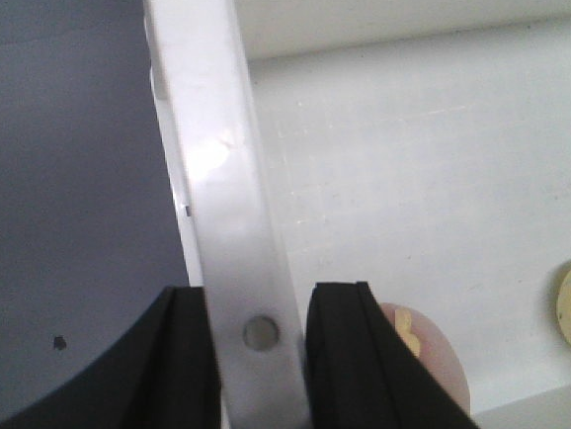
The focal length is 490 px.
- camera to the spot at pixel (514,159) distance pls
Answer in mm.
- approx. 364 millimeters
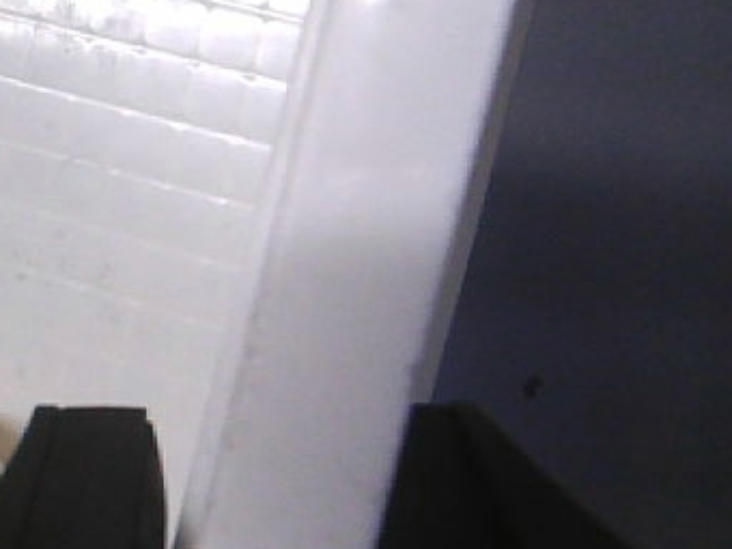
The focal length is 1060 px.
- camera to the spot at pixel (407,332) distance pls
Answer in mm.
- approx. 94 millimeters
